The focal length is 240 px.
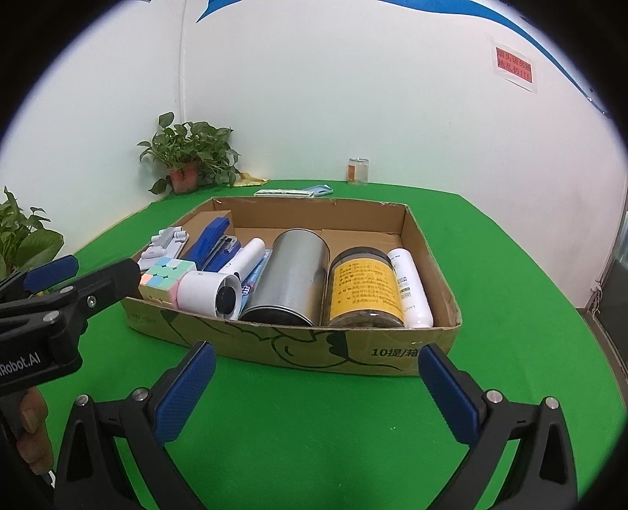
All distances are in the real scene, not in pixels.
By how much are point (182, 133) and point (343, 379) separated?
107.1 cm

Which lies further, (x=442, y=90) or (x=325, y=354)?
(x=442, y=90)

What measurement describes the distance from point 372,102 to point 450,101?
14.31 inches

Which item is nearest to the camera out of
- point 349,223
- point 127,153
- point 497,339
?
point 497,339

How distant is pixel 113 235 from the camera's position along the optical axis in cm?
61.0

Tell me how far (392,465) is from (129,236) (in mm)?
825

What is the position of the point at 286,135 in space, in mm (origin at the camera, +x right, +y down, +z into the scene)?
(-127, -610, 953)

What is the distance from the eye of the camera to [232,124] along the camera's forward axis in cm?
94.5

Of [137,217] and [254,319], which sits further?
[137,217]

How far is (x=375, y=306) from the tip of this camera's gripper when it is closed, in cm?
9.1

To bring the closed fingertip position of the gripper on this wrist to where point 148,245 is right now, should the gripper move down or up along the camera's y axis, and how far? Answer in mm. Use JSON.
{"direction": "up", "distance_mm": 81}

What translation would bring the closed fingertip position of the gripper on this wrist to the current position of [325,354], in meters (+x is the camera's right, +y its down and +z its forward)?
(0.009, 0.040, 0.091)

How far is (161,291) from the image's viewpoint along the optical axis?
0.734 ft

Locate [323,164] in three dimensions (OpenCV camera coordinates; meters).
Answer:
(0.037, -0.477, 1.008)

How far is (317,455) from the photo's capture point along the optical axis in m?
0.167

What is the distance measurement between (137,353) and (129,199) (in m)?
0.867

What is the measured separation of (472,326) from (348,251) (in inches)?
8.18

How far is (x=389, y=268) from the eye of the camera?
0.259m

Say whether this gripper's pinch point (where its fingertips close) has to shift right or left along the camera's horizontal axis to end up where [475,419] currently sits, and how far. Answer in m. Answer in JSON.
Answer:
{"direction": "right", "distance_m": 0.051}

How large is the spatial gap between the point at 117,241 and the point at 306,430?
2.449 ft

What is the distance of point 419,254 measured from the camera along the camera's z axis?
350 mm

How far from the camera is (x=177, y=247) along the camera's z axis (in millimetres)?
309

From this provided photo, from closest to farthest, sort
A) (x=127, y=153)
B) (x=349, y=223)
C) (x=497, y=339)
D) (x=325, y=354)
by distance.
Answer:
(x=325, y=354), (x=497, y=339), (x=349, y=223), (x=127, y=153)

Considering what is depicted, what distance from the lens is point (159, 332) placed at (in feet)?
0.844

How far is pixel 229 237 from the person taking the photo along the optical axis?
369 millimetres

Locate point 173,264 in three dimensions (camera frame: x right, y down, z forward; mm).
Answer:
(-168, -10, 252)

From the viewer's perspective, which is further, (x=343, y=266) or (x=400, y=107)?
(x=400, y=107)
